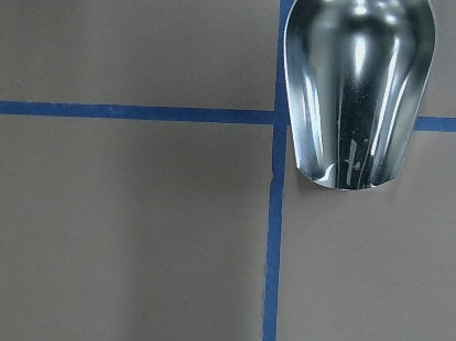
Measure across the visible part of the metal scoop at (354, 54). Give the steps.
Real size ≈ 9.5 cm
Opposite edges: (284, 54), (432, 54)
Size in pixels = 432 - 284 = 148 px
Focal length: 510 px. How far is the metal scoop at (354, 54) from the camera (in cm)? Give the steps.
Distance from the camera = focal length × real size / size in pixels = 510 × 9.5 / 148 = 32.7 cm
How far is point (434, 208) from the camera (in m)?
0.362
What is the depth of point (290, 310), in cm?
36.7
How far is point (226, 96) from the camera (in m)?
0.371
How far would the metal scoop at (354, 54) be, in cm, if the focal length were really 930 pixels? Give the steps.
Distance from the camera = focal length × real size / size in pixels = 930 × 9.5 / 148 = 59.7 cm
